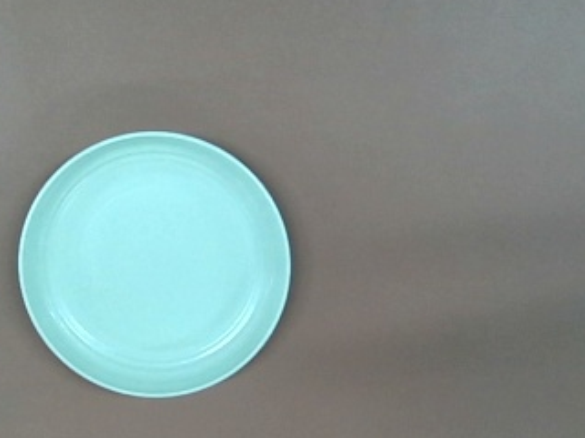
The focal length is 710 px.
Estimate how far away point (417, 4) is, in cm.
50.2
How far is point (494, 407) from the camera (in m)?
0.58
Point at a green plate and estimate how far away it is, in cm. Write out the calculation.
Position in the image: (152, 265)
Edges: (17, 264), (291, 264)
Apparent span = 291 - 17 = 274 px
Physical span ≈ 20.1 cm
Distance = focal length · physical span / apparent span = 710 · 20.1 / 274 = 52.1 cm
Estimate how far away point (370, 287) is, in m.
0.55
